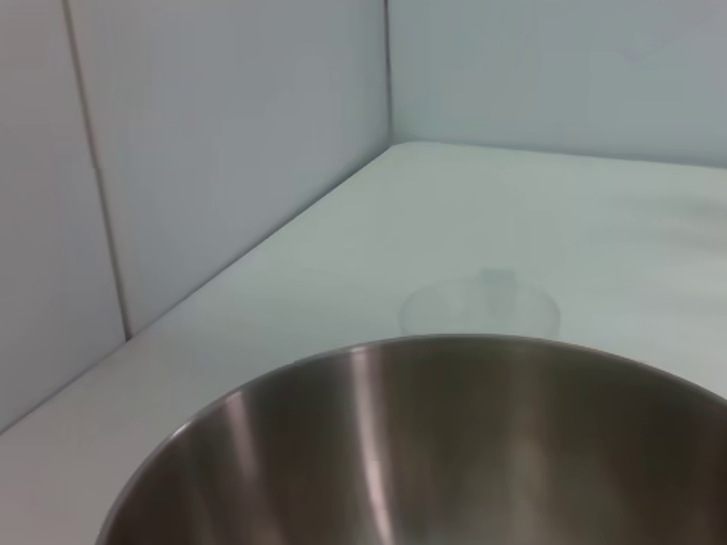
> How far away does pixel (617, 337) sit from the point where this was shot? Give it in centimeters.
I'd estimate 54.1 cm.
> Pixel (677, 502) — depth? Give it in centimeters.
The camera is 34.8 cm from pixel (677, 502).
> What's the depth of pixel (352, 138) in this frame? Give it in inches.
I'd estimate 31.6 in.
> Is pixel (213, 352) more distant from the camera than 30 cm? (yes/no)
yes
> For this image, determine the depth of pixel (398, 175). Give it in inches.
Depth: 31.4 in.
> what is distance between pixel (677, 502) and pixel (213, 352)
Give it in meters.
It comes to 0.290 m.
